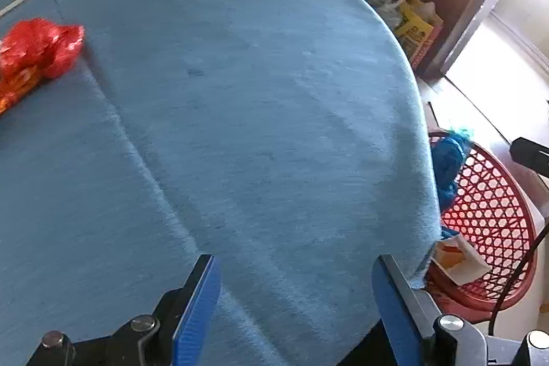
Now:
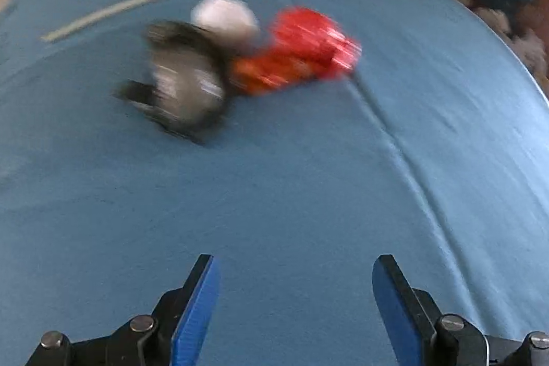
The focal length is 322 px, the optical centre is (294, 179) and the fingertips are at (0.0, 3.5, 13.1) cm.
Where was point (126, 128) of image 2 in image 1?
out of view
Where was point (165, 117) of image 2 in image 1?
out of view
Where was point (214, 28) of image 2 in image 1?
out of view
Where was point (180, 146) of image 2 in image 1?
out of view
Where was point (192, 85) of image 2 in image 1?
out of view
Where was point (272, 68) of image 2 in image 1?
[5, 87]
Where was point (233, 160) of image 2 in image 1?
out of view
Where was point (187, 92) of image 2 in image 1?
out of view
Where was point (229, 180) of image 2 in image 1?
out of view
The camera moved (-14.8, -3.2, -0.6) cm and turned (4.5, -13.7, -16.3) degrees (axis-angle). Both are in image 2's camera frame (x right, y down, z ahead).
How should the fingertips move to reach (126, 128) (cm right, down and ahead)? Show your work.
In image 1: out of view, so can't triangulate
Depth by eye ≈ 21.0 cm
Right of the camera ≈ -12.3 cm
Down from the camera ≈ -3.7 cm
Offset = (right, down, depth) − fingertips = (-12.3, -3.7, 21.0) − (0.0, 3.5, 13.1) = (-12.3, -7.2, 7.9) cm
If I closed now, would that point be between the fingertips? no
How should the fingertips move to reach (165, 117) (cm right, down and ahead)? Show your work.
In image 1: out of view, so can't triangulate
Depth by eye ≈ 19.1 cm
Right of the camera ≈ -8.3 cm
Down from the camera ≈ -4.0 cm
Offset = (right, down, depth) − fingertips = (-8.3, -4.0, 19.1) − (0.0, 3.5, 13.1) = (-8.3, -7.5, 6.0) cm
If I closed now, would that point be between the fingertips? no
